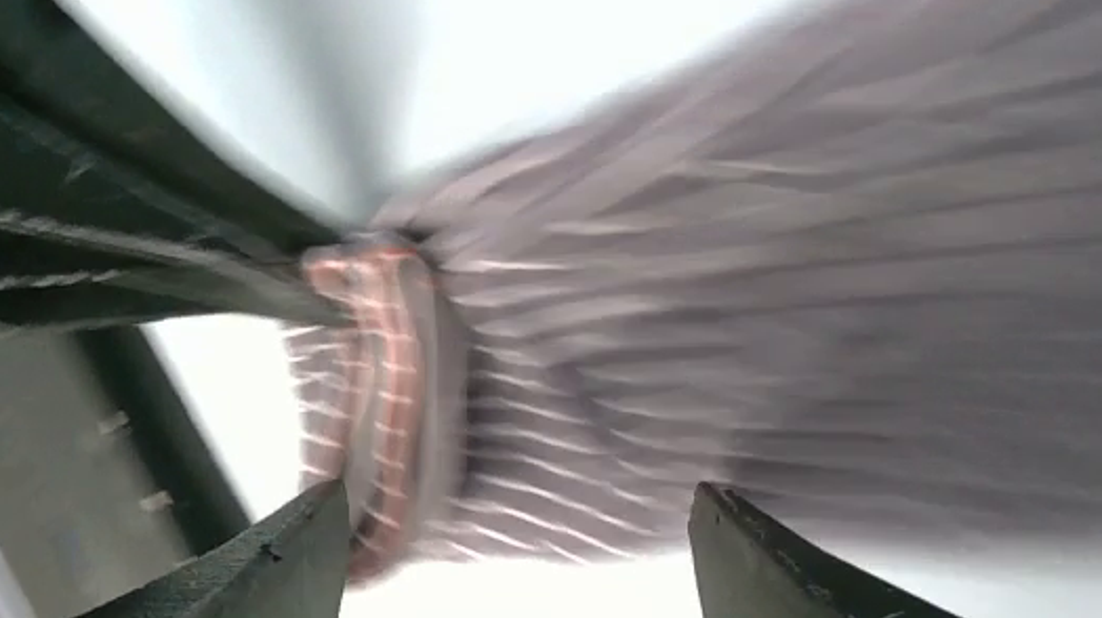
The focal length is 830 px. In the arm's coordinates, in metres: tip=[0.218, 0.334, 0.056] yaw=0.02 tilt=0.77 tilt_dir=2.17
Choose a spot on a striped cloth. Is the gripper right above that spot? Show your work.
Striped cloth: pixel (856, 274)
Going straight down, the gripper lands at: (595, 433)
Offset right in the picture ≈ 0.052 m
Offset up in the picture ≈ 0.039 m
Picture right, in the arm's axes = (cos(yaw), sin(yaw)) = (cos(0.02), sin(0.02)) = (1.000, 0.020)
Picture up, in the arm's axes = (-sin(yaw), cos(yaw)) = (-0.020, 1.000)
Move = offset right * picture right + offset up * picture up = 0.052 * (1.000, 0.020) + 0.039 * (-0.020, 1.000) = (0.051, 0.040) m
New position = tip + move = (0.218, 0.334) + (0.051, 0.040) = (0.269, 0.374) m
Length of the move = sqrt(0.051^2 + 0.040^2) = 0.065 m
Lined up (within 0.02 m)? 0.065 >= 0.02, so no
